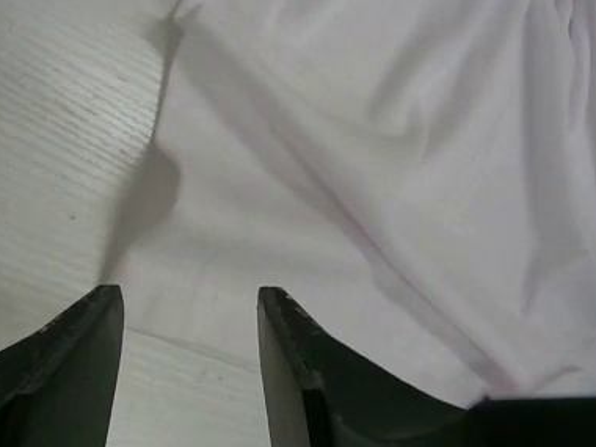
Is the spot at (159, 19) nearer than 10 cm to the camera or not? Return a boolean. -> False
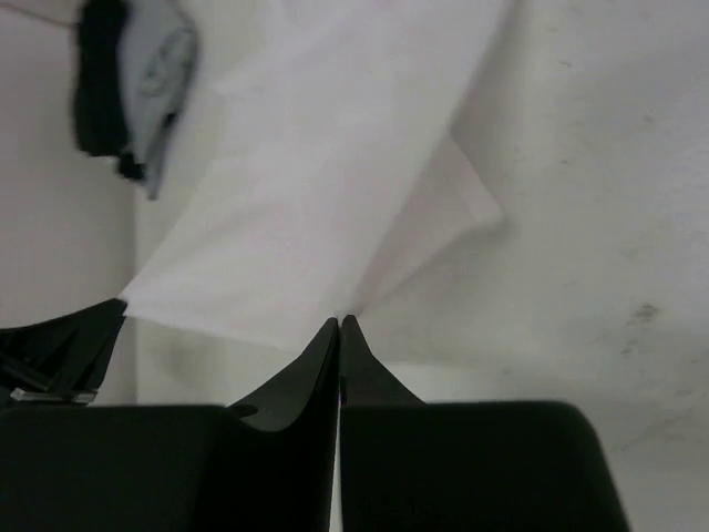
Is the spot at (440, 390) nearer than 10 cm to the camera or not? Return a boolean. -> False
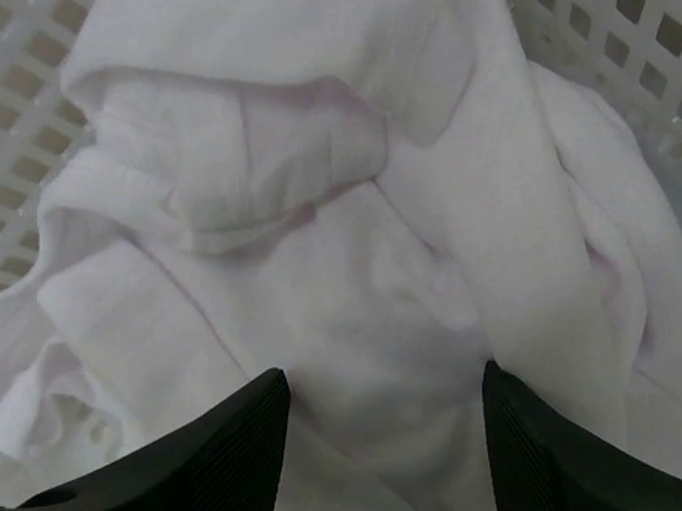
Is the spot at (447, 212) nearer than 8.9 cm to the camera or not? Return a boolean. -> False
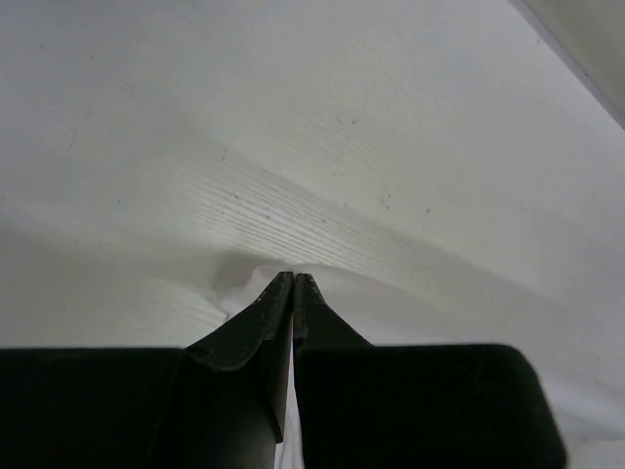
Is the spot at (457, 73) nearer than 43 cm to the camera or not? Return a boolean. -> True
